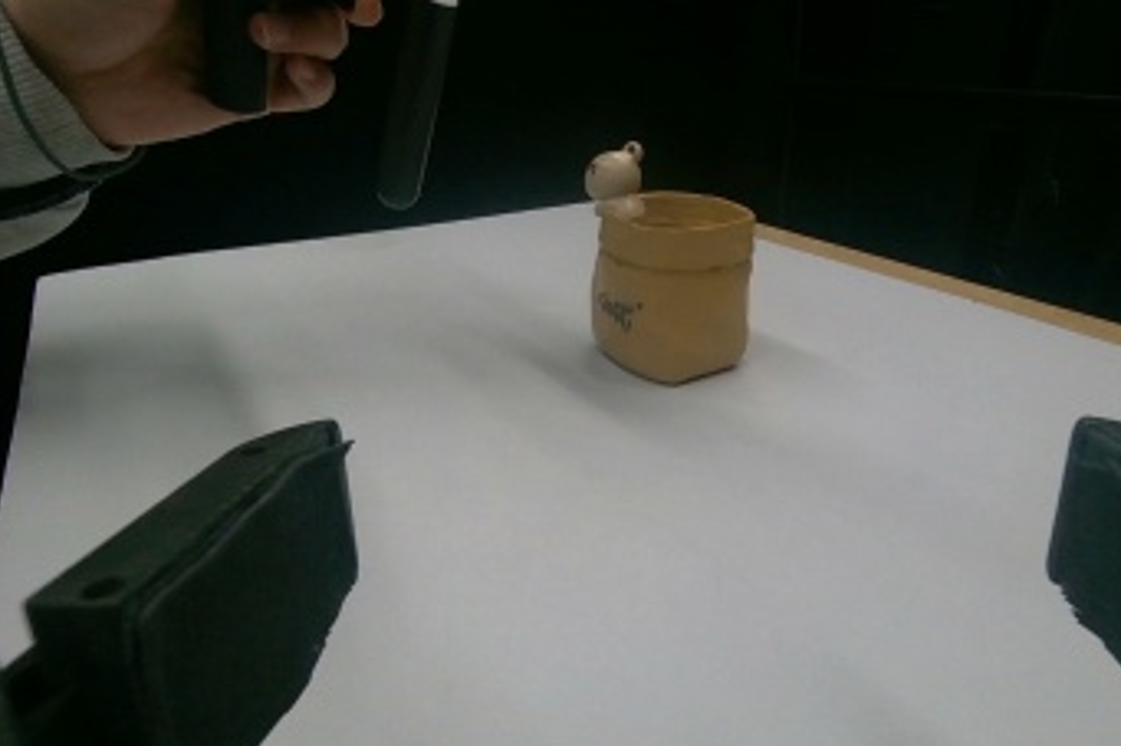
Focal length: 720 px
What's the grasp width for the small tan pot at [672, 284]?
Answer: 7 cm.
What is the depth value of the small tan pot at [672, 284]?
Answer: 32 cm.
